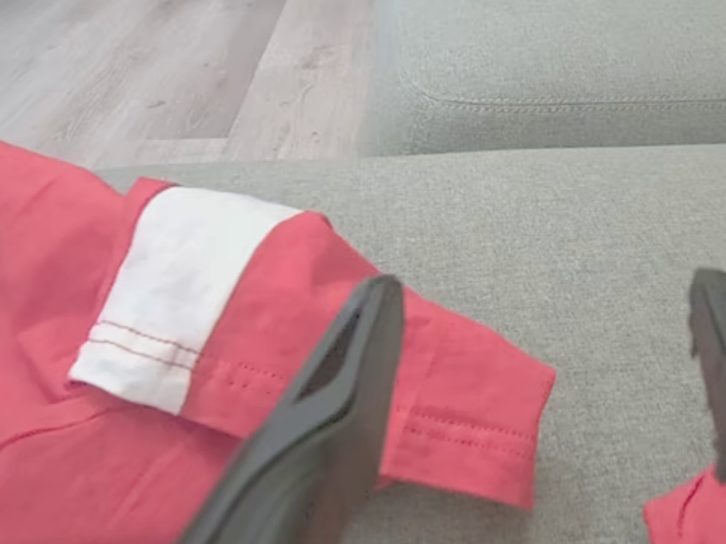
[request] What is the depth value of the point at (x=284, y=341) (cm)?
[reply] Depth: 21.8 cm.
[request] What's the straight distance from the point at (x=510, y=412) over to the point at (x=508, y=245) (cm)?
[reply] Roughly 14.2 cm.
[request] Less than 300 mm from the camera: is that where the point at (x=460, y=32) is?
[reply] No.
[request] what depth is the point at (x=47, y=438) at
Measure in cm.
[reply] 20.5 cm from the camera.
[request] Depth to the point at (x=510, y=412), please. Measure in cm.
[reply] That's 21.1 cm.
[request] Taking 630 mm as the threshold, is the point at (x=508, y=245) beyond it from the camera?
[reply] No.
